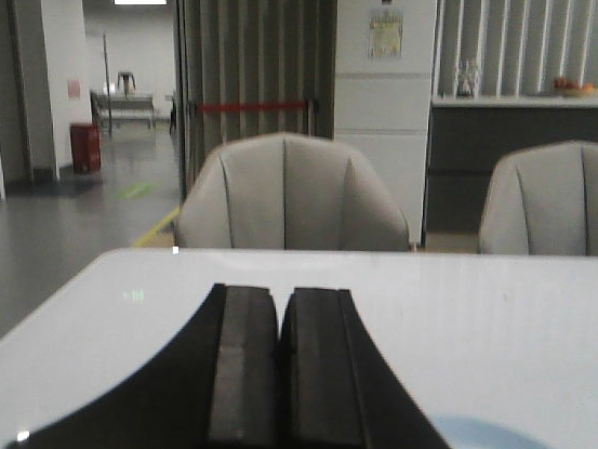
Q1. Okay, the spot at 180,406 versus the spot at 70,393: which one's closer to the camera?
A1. The spot at 180,406.

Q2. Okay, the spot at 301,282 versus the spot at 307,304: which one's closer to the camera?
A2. The spot at 307,304.

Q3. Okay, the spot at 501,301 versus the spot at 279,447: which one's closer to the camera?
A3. The spot at 279,447.

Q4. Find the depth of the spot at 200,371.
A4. 8.3 cm.

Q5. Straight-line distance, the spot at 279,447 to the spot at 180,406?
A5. 1.5 cm.

